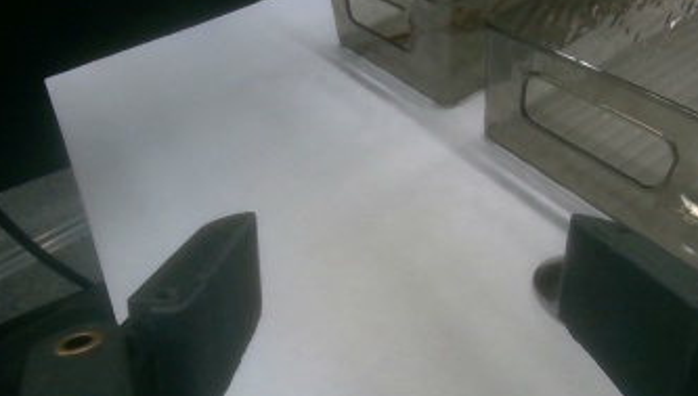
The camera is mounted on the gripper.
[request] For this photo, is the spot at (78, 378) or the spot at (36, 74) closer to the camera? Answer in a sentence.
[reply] Of the spot at (78, 378) and the spot at (36, 74), the shallower in depth is the spot at (78, 378).
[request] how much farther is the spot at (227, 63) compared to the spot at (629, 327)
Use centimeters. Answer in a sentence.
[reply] From the camera, the spot at (227, 63) is more distant than the spot at (629, 327) by 34.4 cm.
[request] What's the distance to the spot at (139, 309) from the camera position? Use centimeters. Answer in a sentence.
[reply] Along the camera's viewing axis, the spot at (139, 309) is 6.6 cm out.
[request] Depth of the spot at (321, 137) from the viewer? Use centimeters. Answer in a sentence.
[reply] Seen from the camera, the spot at (321, 137) lies at a depth of 32.3 cm.
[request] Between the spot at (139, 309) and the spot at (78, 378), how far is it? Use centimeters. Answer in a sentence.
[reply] As the crow flies, the spot at (78, 378) to the spot at (139, 309) is 1.2 cm.
